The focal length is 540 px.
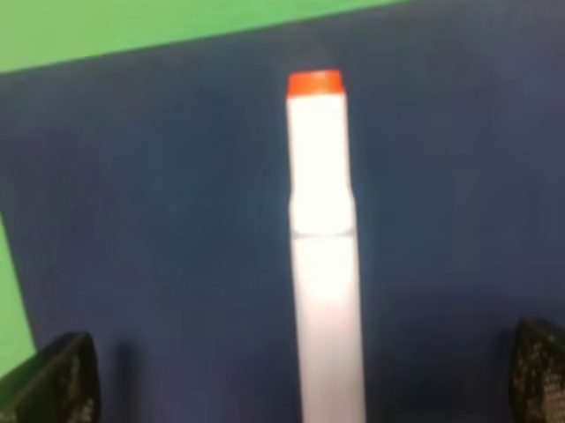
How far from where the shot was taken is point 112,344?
6.00 inches

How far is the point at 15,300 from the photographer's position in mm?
173

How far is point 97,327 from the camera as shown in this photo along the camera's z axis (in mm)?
152

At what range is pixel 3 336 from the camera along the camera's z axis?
17.7cm

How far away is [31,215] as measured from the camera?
15.0 centimetres

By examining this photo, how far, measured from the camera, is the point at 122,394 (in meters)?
0.154
